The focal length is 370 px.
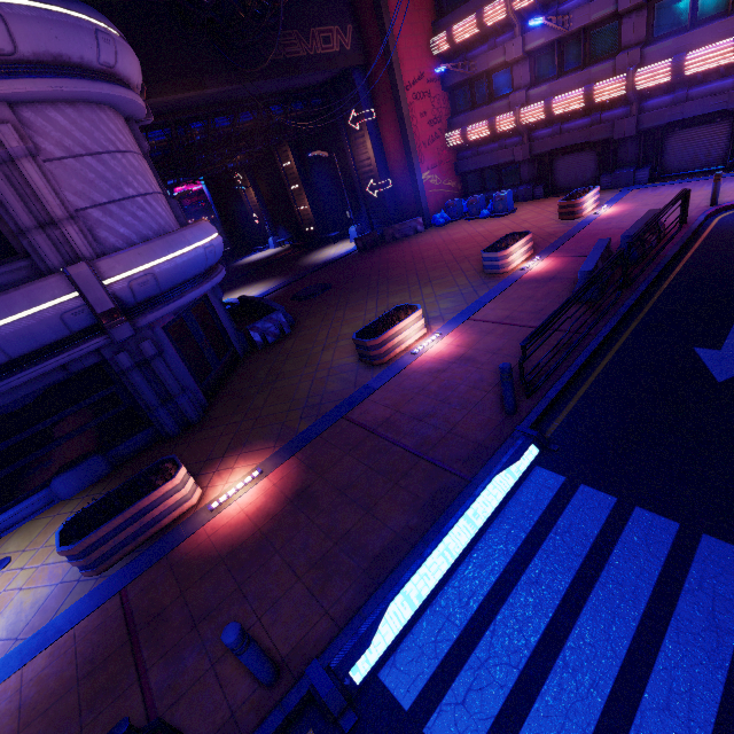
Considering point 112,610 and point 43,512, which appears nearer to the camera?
point 112,610

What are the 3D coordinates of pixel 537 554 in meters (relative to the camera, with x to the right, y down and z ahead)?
(2.27, 2.50, 4.89)

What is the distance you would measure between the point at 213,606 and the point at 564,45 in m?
25.4

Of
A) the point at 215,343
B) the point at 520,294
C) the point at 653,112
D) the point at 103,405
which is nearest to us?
the point at 103,405

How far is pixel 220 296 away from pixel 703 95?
20.9 metres

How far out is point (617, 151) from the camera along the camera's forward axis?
18156 mm

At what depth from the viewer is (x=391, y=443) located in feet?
23.9

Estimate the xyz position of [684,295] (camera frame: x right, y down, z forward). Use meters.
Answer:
(7.82, -1.77, 9.05)

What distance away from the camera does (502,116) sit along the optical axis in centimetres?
2008

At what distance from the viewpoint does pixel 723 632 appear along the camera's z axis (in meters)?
3.73

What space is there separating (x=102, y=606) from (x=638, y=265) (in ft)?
45.9

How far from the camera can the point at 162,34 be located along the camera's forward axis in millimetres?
14602

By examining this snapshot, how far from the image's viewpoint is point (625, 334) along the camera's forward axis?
27.6 feet

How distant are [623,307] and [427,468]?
666 cm

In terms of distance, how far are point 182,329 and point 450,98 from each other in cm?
2199

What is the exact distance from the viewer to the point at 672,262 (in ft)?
35.0

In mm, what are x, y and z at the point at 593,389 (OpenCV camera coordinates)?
(4446, 439, 7203)

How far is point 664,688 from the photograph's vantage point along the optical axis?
352cm

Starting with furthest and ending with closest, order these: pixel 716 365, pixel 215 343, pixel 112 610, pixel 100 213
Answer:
pixel 215 343, pixel 100 213, pixel 716 365, pixel 112 610

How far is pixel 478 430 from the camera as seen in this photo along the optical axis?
6.88 metres

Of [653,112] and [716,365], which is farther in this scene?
[653,112]

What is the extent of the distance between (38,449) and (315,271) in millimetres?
16367

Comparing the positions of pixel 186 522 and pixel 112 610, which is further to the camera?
pixel 186 522
